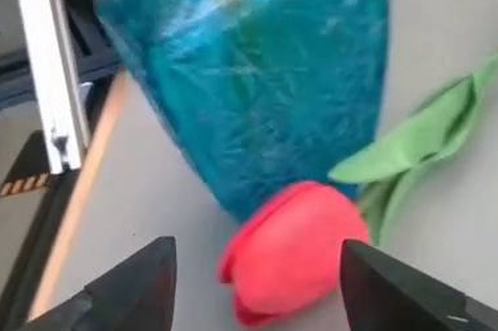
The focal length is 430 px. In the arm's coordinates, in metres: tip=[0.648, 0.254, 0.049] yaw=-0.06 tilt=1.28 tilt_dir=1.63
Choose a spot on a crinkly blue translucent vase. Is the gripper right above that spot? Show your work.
Crinkly blue translucent vase: pixel (252, 65)
Going straight down, the gripper lands at: (276, 277)
Gap right in the picture ≈ 0.012 m, ignoring height (the point only appears left of the landing spot because of the viewpoint)
Gap up in the picture ≈ 0.024 m
Picture right, in the arm's axes = (cos(yaw), sin(yaw)) = (cos(-0.06), sin(-0.06)) = (0.998, -0.060)
Picture up, in the arm's axes = (-sin(yaw), cos(yaw)) = (0.060, 0.998)
Move = gap right × picture right + gap up × picture up = 0.012 × (0.998, -0.060) + 0.024 × (0.060, 0.998) = (0.013, 0.023) m
New position = tip + move = (0.648, 0.254) + (0.013, 0.023) = (0.661, 0.277) m
Distance to move = √(0.013² + 0.023²) = 0.026 m
Lined up (within 0.02 m)? 0.026 ≥ 0.02, so no
